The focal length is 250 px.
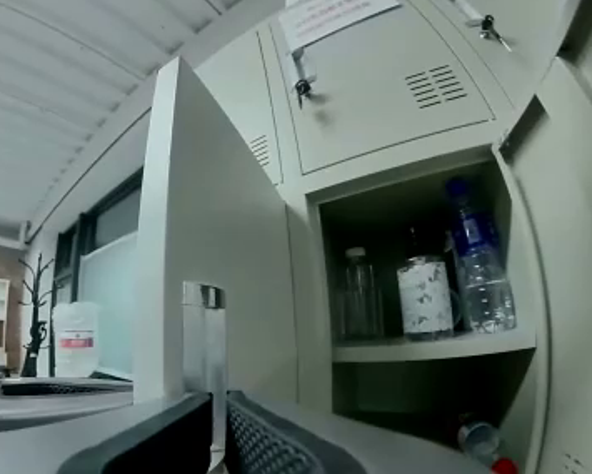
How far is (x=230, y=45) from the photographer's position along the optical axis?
53.6 cm

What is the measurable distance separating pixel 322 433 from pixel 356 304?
43.4cm

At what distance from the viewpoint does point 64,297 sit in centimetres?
221.2

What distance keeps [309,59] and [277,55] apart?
0.260 ft

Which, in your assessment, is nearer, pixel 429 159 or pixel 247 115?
pixel 429 159

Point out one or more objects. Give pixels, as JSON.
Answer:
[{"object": "red-capped bottle", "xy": [482, 444]}]

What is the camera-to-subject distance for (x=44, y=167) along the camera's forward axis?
1.801 m

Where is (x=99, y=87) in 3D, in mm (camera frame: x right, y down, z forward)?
(-1343, -1175, 1373)

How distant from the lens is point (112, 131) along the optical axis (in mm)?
1636

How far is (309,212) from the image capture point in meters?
0.349

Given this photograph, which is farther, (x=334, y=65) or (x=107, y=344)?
(x=107, y=344)

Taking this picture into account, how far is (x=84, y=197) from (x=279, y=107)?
110.97 inches

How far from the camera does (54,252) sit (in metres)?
2.492

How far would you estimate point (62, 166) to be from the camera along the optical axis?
189.6 centimetres

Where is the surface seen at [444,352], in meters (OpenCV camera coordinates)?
(0.185, 0.130, 0.282)

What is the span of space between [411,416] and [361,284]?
35.9 cm

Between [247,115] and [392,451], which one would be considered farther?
[247,115]

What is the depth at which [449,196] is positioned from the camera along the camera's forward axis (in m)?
0.421
